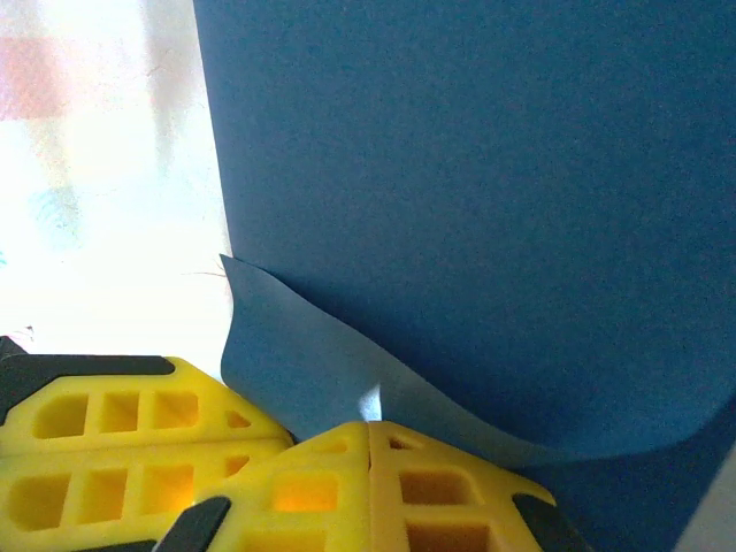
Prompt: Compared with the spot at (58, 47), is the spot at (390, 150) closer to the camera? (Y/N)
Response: Y

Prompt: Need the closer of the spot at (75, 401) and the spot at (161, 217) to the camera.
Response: spot at (75, 401)

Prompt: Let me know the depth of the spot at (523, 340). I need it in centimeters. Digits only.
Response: 6.1

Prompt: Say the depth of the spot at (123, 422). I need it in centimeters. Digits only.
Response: 10.8

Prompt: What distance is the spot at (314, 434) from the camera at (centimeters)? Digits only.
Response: 10.7

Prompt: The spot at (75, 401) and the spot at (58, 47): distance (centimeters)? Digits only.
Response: 12.6

